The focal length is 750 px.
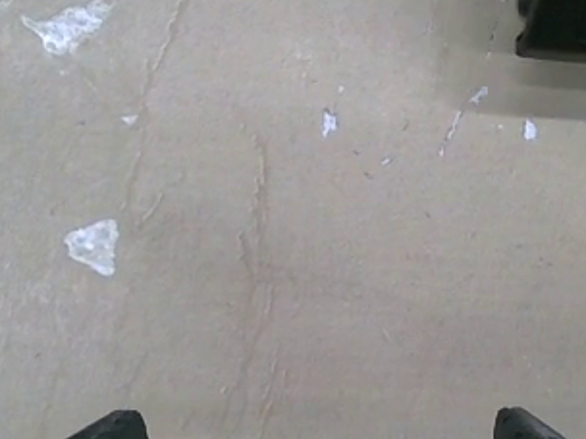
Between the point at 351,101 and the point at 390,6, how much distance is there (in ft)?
0.12

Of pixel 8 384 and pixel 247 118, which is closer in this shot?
pixel 8 384

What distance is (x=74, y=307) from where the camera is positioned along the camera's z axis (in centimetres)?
23.7

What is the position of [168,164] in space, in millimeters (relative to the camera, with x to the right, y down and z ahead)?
(-39, -17, 247)

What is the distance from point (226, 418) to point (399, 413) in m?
0.06

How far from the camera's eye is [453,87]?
0.26m

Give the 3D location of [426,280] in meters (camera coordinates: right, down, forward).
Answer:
(0.045, 0.020, 0.249)

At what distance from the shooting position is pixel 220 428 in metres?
0.23

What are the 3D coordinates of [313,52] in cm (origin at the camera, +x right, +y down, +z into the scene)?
(0.7, -5.5, 25.7)

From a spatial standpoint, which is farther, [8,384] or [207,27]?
[207,27]

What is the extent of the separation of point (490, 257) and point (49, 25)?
0.16 meters

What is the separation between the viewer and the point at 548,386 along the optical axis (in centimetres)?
24.7

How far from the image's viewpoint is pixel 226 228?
0.24 meters

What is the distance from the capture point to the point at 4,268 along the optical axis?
0.24 m

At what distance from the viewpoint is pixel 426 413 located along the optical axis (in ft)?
0.79

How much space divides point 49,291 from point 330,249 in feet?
0.29

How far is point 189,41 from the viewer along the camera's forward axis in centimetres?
25.4

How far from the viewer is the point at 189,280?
24.1 cm

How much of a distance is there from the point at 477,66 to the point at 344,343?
0.11m

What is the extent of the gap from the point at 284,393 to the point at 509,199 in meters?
0.10

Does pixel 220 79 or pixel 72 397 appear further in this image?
pixel 220 79
